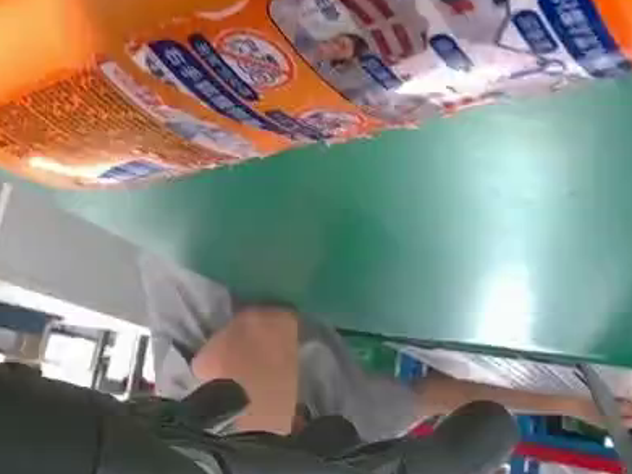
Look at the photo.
How far back from the lens is the surface at (534,395)? 1.15 m
distance from camera to the surface at (277,330)? 0.84 m
distance camera the surface at (68,253) 1.37 m
How far is the surface at (89,279) from where the picture was taken? 1.40 m
How far does the surface at (68,253) sit from the surface at (89,279)? 0.07 m
distance from the surface at (534,395) to the surface at (277,330)? 0.53 m
